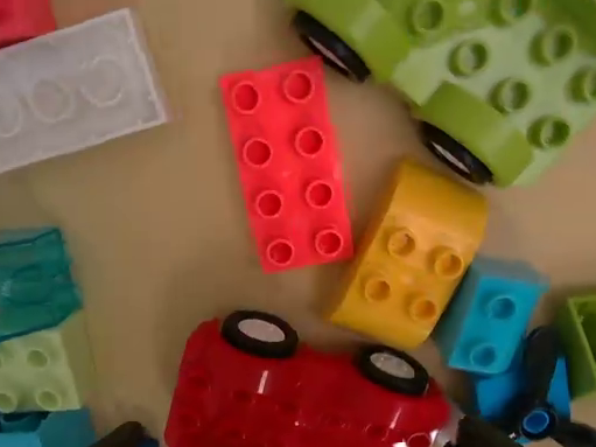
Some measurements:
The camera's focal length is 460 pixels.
Q1. Planning a pinch grasp on the long brick at <288, 169>: how wide is it? Give it in cm.
A1. ~3.3 cm.

Q2. Length of the long brick at <288, 169>? Give it in cm.
A2. ~6.2 cm.

Q3. Compare the wide brick at <51, 92> with the square brick at <35, 362>: which one is closer to the camera?
A3. The wide brick.

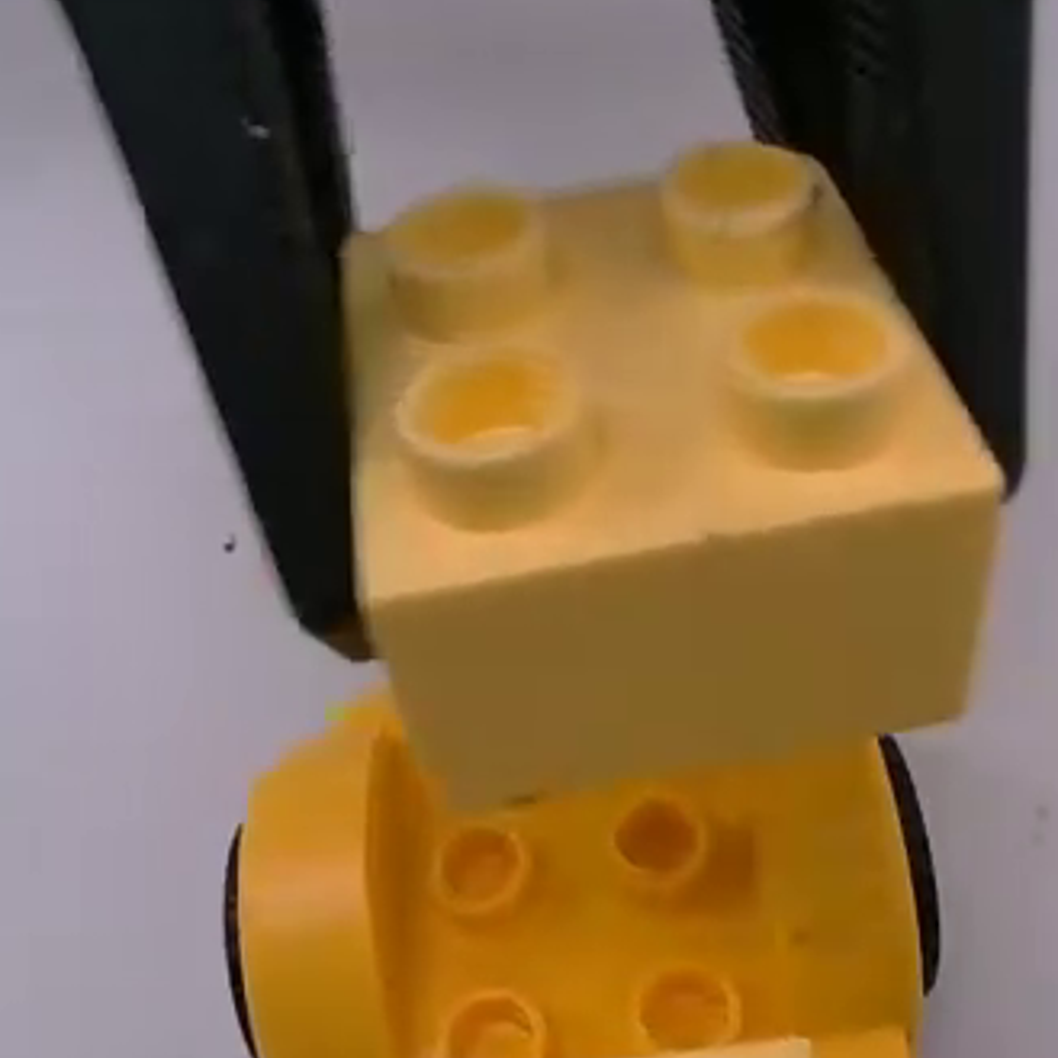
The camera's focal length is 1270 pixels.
Q4. Planning a pinch grasp on the yellow block at <686, 635>: how wide is it? Give it in cm.
A4. ~3.2 cm.

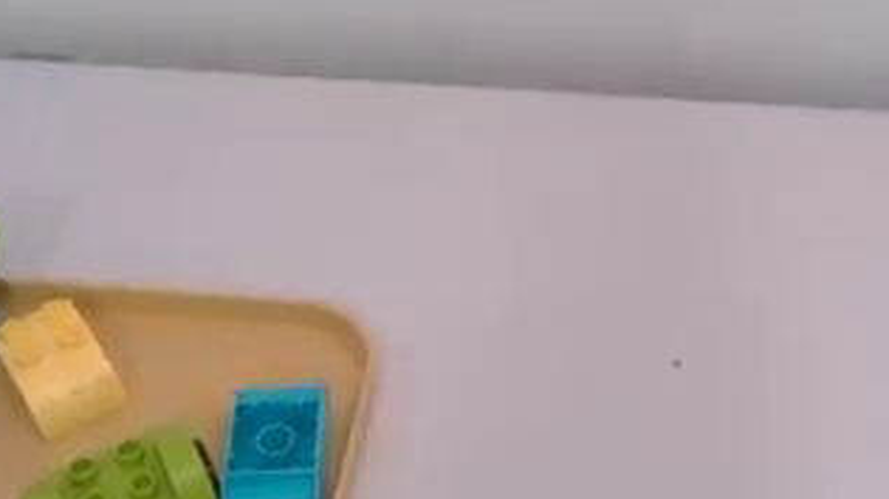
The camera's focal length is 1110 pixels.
Q5. Planning a pinch grasp on the pale yellow brick at <57, 365>: how wide is it? Give it in cm.
A5. ~3.2 cm.

